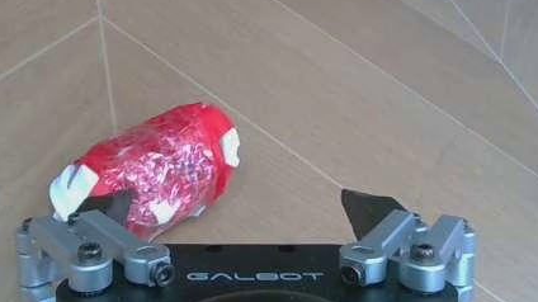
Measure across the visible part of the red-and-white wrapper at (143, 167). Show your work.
Actual span ~ 4.9 cm
Edge pixels: (126, 132), (171, 226)
Span in pixels = sqrt((171 - 126)**2 + (226 - 132)**2) = 104 px
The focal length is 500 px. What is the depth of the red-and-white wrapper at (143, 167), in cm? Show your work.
Distance from the camera = focal length * actual span / span in pixels = 500 * 4.9 / 104 = 23.6 cm
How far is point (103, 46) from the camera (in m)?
0.329
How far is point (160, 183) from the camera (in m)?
0.227
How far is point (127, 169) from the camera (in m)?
0.224
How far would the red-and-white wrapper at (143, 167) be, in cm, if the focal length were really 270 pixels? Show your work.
Distance from the camera = focal length * actual span / span in pixels = 270 * 4.9 / 104 = 12.7 cm
